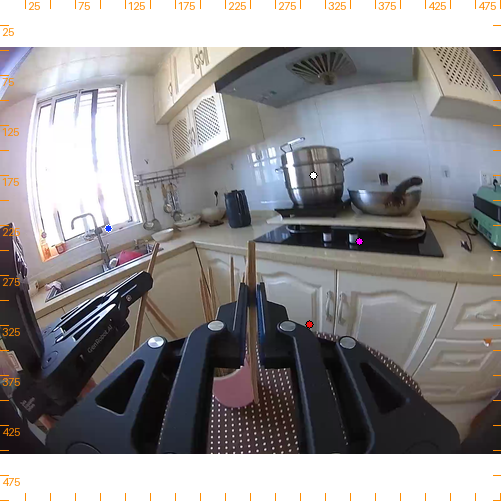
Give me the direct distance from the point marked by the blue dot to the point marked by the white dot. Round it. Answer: 146 cm.
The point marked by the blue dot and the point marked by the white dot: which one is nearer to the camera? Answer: The point marked by the white dot.
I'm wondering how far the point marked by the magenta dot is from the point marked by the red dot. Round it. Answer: 39 cm.
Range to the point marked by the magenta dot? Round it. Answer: 62 cm.
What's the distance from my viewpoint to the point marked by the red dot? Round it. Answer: 72 cm.
